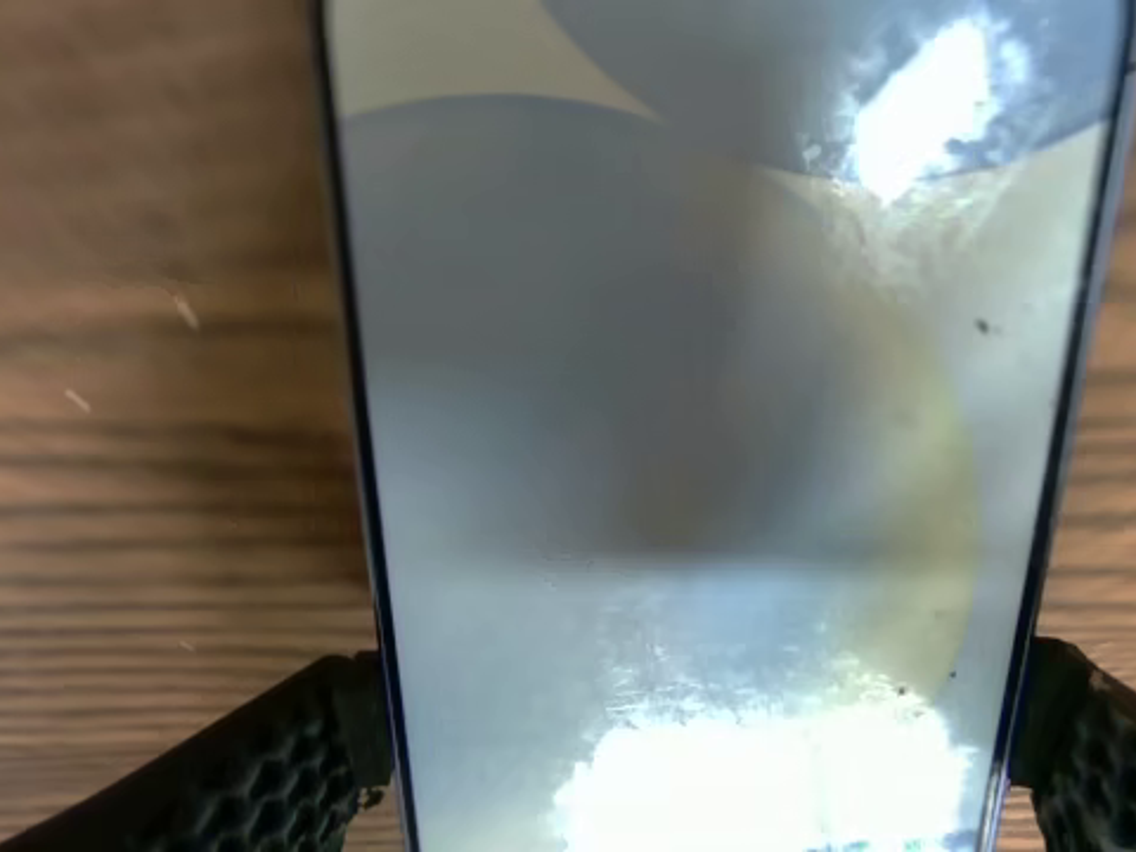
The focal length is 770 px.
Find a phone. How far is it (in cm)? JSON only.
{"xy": [725, 216], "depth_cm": 6.8}
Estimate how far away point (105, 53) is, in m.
0.07
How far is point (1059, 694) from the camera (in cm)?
8.6
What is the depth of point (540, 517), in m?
0.08
